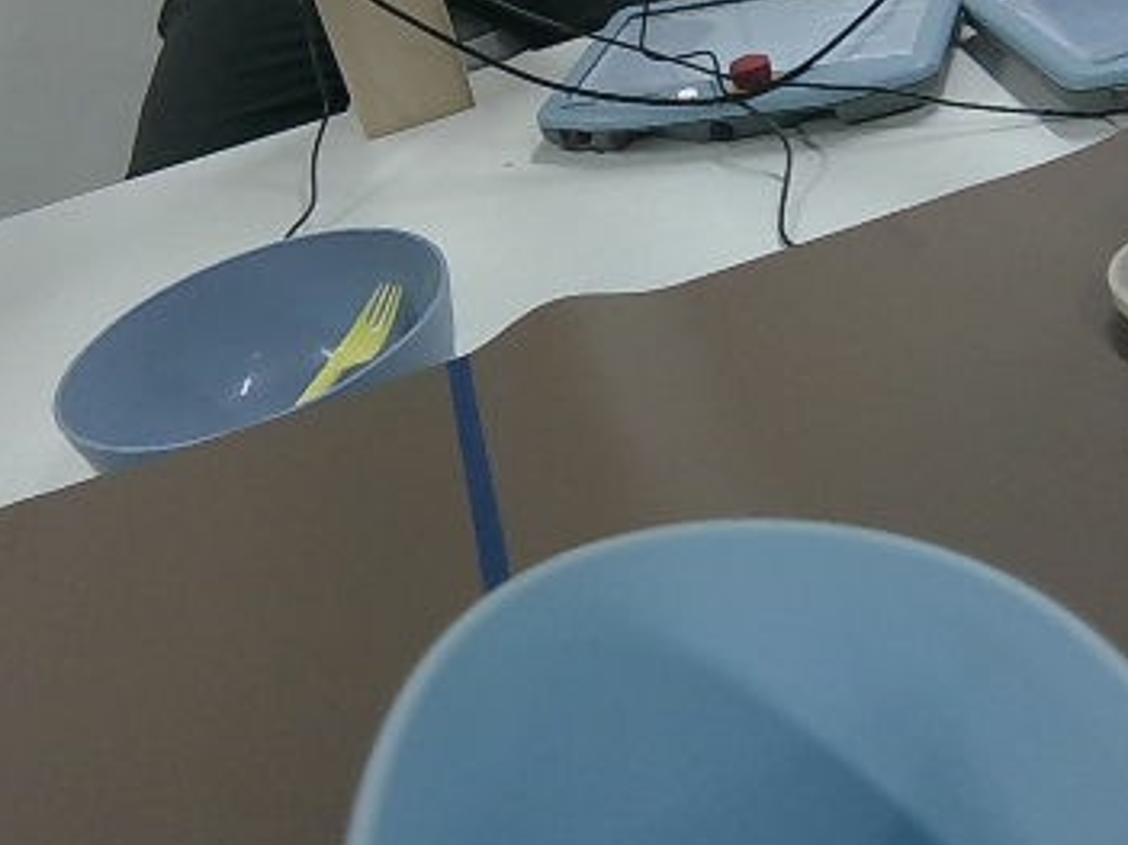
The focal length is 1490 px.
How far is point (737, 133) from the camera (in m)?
1.017
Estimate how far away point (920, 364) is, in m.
0.548
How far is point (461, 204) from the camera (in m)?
1.049
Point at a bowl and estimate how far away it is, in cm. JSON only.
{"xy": [216, 358], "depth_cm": 79.0}
